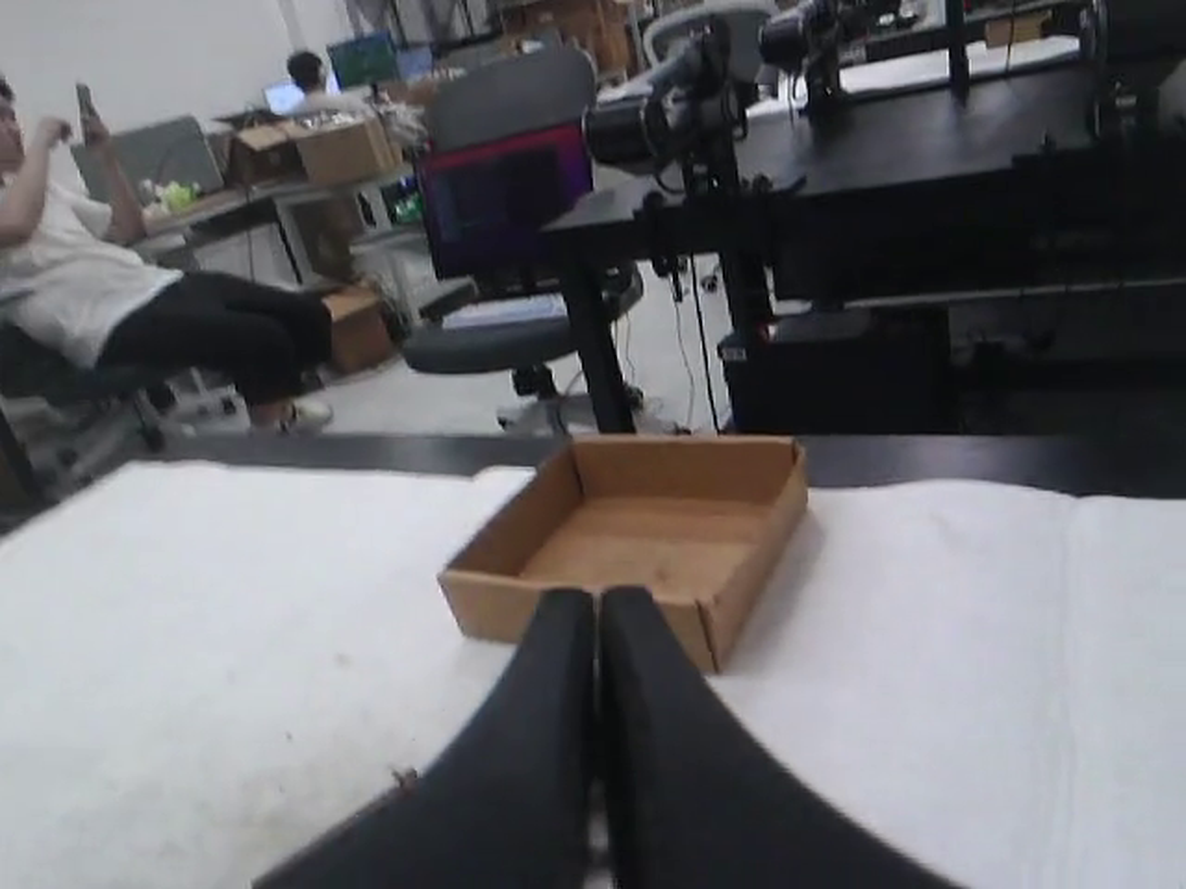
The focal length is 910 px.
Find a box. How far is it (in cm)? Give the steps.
Position in the image: (690, 519)
Edges: (493, 518), (777, 559)
Size in the image = sqrt((777 - 493)^2 + (559 - 518)^2) = 287 px
True size ≈ 16.8 cm
Distance from the camera = focal length * true size / size in the image = 910 * 16.8 / 287 = 53.3 cm
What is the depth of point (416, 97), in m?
3.79
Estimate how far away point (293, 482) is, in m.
0.75
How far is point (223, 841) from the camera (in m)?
0.40
